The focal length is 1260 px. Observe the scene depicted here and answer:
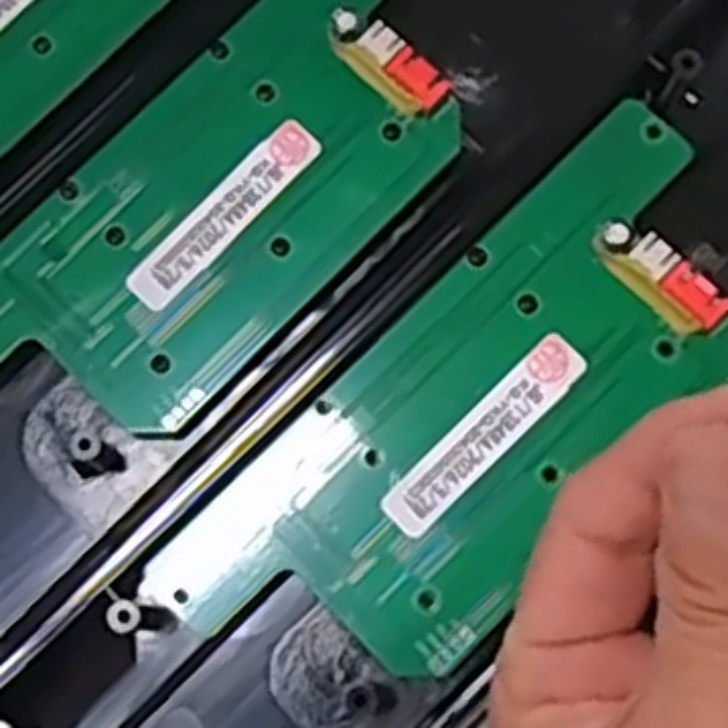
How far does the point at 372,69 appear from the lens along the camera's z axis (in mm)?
260

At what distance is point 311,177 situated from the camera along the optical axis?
259 mm

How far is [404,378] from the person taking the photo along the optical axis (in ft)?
0.830

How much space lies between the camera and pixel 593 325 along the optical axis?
254 mm

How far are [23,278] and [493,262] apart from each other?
9.6 cm

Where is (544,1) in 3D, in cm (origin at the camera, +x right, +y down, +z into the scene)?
(4.1, -8.1, 28.0)

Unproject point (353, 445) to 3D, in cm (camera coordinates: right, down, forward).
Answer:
(-0.2, 1.6, 25.0)

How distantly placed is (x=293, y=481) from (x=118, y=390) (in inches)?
1.55

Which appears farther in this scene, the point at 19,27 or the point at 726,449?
the point at 19,27

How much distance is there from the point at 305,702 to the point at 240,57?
13.2 centimetres

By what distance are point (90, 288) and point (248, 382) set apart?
38 millimetres

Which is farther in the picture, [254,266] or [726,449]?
[254,266]

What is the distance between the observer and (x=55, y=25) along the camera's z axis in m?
0.264

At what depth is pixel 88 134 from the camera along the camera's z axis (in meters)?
0.260

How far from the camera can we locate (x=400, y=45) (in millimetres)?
258

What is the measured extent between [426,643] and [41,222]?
11.4cm

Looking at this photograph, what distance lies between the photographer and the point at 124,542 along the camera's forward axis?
0.249 metres

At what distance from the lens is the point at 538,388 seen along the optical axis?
0.825ft

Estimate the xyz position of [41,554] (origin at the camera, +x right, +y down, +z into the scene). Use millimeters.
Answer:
(-65, 38, 252)

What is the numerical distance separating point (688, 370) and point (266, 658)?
10.0 cm
